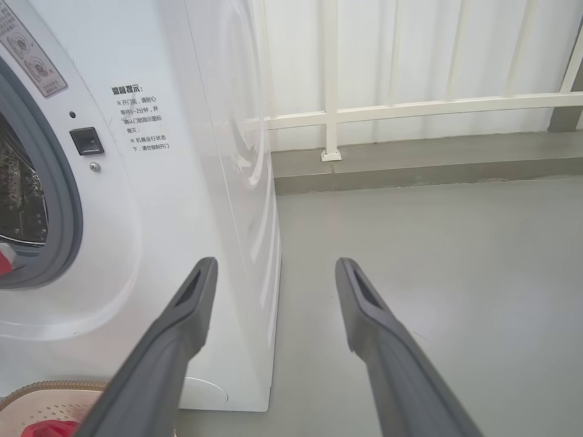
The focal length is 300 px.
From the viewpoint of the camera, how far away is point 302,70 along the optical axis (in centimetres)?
105.7

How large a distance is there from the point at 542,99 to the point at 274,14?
951 mm

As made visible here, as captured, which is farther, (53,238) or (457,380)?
(457,380)

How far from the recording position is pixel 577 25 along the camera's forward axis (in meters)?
0.938

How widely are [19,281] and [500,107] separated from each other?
4.460 ft

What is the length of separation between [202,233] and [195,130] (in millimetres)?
96

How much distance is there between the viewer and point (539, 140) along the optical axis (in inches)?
44.77

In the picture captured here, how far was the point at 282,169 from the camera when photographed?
1108 mm

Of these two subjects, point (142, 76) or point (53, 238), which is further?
point (53, 238)

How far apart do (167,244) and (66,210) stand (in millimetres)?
113

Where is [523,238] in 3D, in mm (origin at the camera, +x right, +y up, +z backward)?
(607, -53, -809)

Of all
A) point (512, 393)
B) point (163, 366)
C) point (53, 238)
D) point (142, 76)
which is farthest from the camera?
point (512, 393)

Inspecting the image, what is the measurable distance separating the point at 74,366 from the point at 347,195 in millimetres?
899

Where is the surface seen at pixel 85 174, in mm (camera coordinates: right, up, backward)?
(-193, 42, -259)

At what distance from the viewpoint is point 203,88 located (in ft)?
0.816

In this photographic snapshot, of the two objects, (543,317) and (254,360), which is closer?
(254,360)

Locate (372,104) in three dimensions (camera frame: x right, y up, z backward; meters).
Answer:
(0.296, 0.421, -1.109)

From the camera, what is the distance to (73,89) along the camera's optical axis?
217 mm

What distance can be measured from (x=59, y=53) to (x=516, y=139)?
1.410 m

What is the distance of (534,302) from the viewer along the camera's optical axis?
0.639m

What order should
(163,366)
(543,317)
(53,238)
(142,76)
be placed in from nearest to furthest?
(163,366) → (142,76) → (53,238) → (543,317)

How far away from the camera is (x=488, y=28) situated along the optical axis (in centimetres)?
96.2

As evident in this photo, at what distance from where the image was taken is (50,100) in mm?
222
